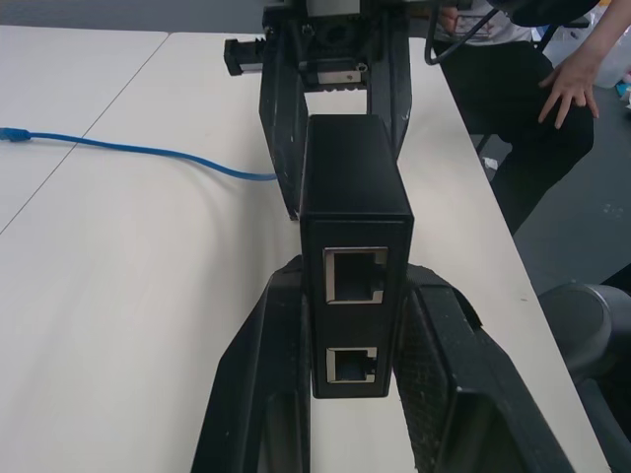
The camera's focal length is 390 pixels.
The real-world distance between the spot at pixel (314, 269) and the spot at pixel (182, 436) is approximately 16 cm.
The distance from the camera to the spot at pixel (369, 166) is 8 cm.
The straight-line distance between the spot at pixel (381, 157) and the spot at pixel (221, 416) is 6 cm.
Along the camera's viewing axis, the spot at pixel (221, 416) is 6 cm out.
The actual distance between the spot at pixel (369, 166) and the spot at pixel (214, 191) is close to 25 cm.
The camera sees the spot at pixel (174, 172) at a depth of 33 cm.
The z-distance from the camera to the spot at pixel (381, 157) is 8 cm.
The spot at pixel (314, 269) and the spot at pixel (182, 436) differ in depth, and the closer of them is the spot at pixel (314, 269).
